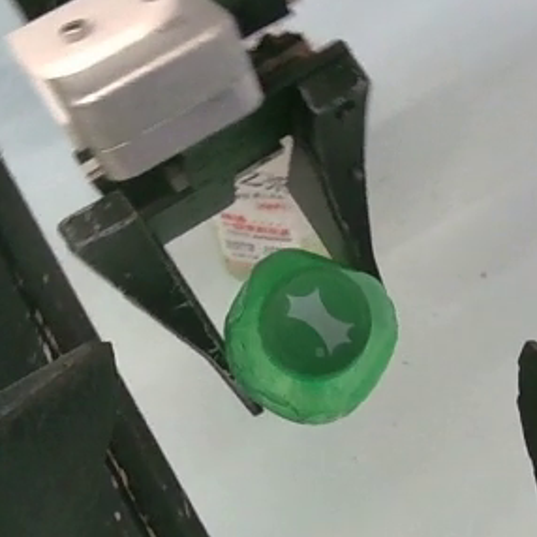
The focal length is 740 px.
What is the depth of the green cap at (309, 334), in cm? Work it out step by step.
Real span: about 5.0 cm
Edges: (272, 409), (343, 268)
Span in the image = sqrt((343 - 272)^2 + (409 - 268)^2) = 158 px
Distance from the camera = focal length * real span / span in the image = 740 * 5.0 / 158 = 23.4 cm
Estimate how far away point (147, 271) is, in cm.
23.5
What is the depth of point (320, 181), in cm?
25.3
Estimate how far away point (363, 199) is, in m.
0.266
